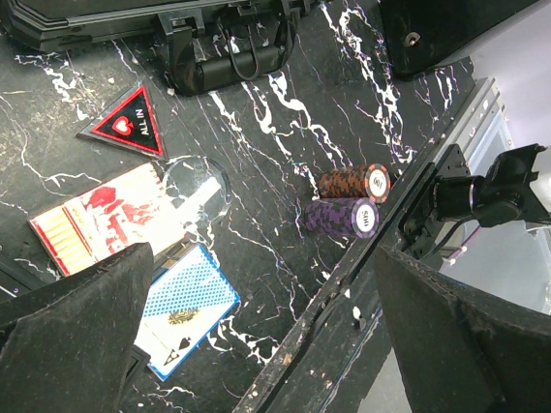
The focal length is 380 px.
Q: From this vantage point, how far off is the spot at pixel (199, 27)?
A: Roughly 28.4 centimeters
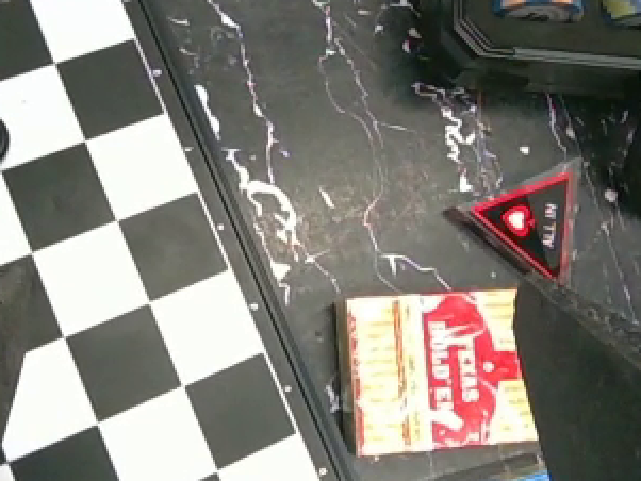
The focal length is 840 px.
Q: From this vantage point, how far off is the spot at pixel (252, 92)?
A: Roughly 37.8 centimeters
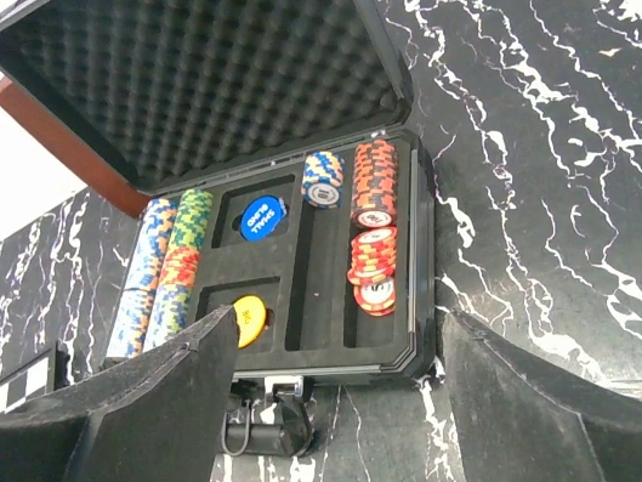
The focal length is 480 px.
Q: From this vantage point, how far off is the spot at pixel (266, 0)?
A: Roughly 36.9 centimeters
